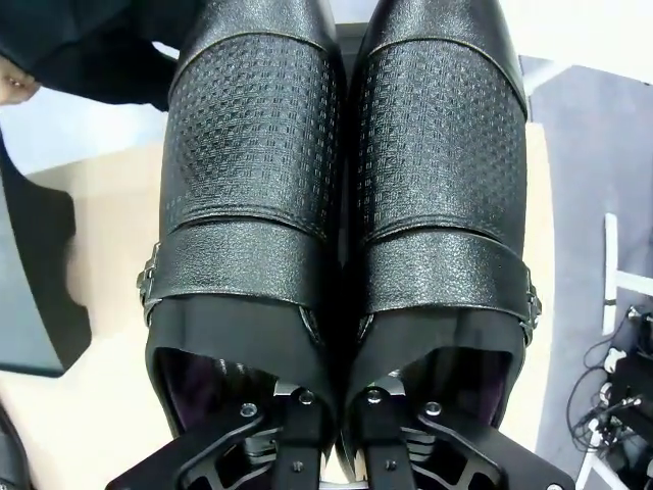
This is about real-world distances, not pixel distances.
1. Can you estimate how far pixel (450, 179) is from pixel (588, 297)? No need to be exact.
144 centimeters or so.
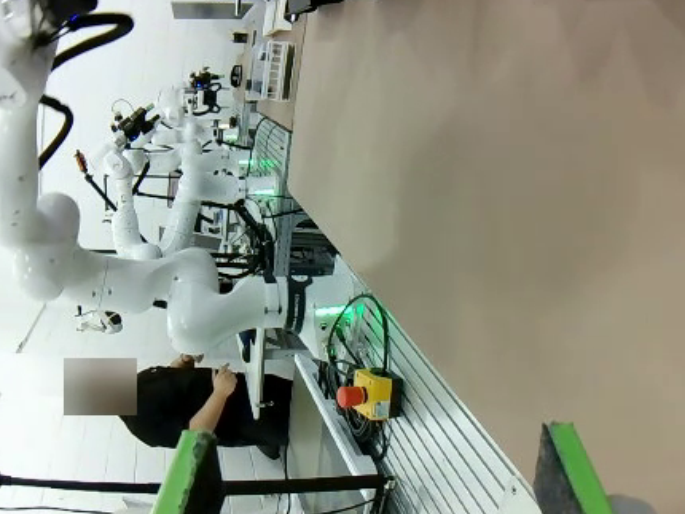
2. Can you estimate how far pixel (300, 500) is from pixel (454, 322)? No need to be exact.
103 centimeters or so.
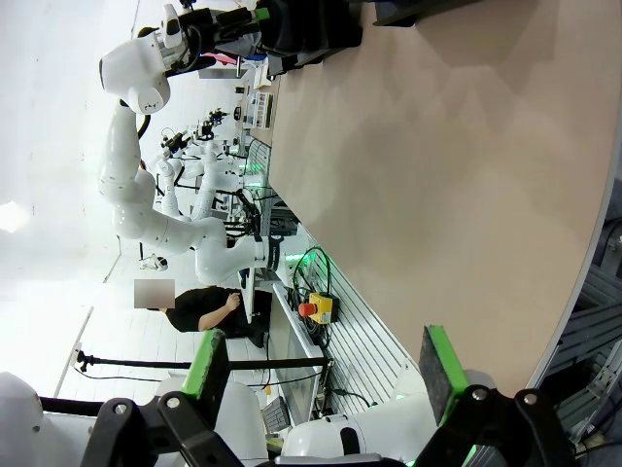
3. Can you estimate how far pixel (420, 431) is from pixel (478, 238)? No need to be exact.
35 centimeters or so.
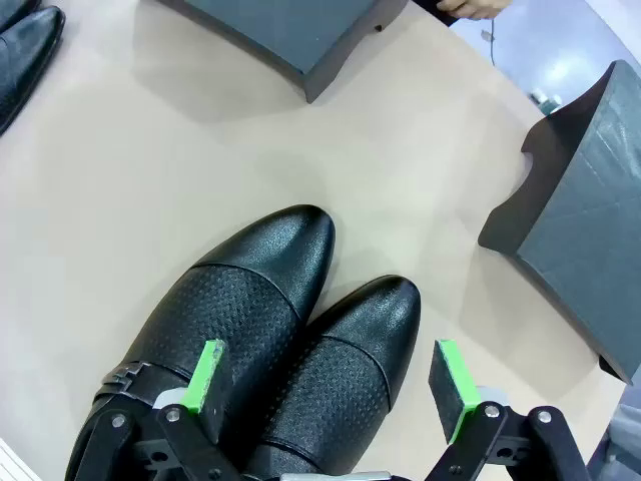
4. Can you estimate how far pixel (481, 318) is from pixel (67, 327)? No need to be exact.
33 centimeters or so.
